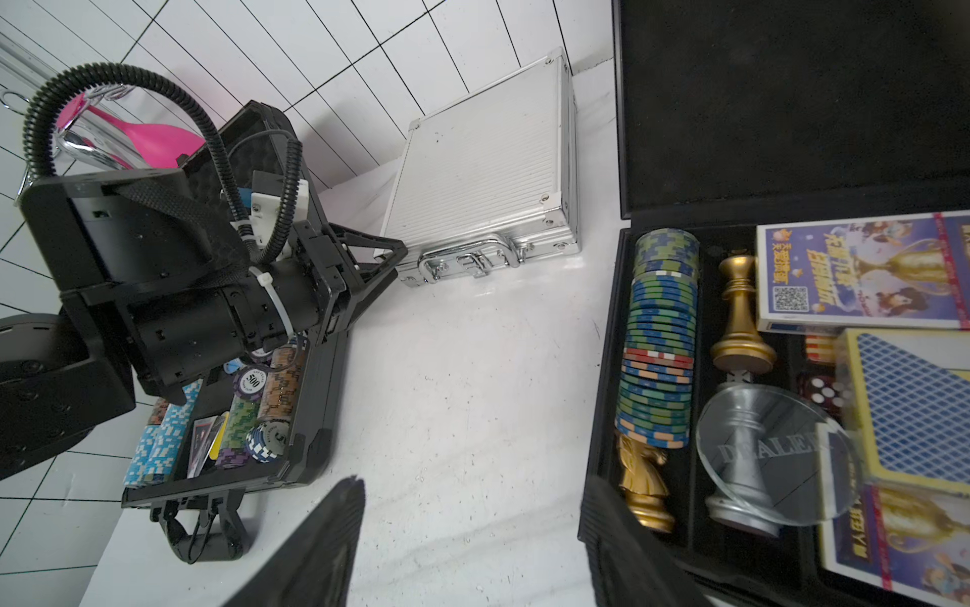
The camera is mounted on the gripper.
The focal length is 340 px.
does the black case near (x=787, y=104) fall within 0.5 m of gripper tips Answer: yes
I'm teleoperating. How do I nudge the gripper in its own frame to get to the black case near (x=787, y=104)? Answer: 0.190 m to the right, 0.097 m up, 0.173 m forward
